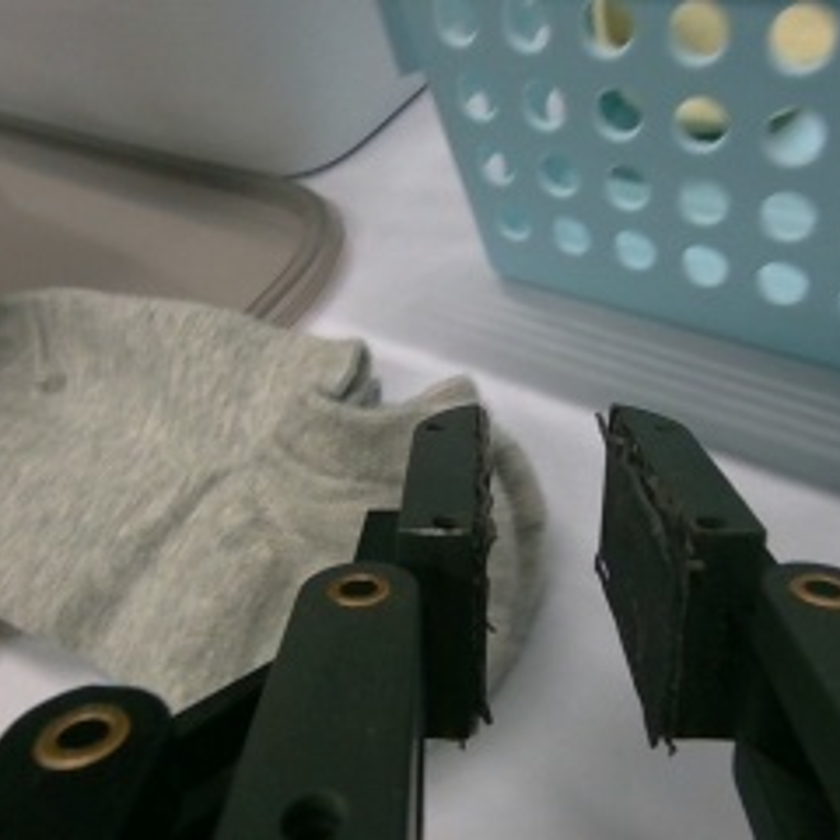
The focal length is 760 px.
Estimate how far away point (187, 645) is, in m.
0.127
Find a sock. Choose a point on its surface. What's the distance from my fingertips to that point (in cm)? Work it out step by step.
Where the fingertips would meet: pixel (537, 464), depth: about 11.2 cm
Sock: pixel (138, 474), depth: about 16.4 cm
Ahead = object depth - fingertip depth = 16.4 - 11.2 = 5.2 cm
Right of the fingertips: about -8.2 cm
Down from the fingertips: about 0.5 cm
Straight-line distance = sqrt(ahead^2 + right^2 + down^2) = sqrt(5.2^2 + (-8.2)^2 + 0.5^2) = 9.7 cm
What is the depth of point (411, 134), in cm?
24.7
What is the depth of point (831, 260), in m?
0.129
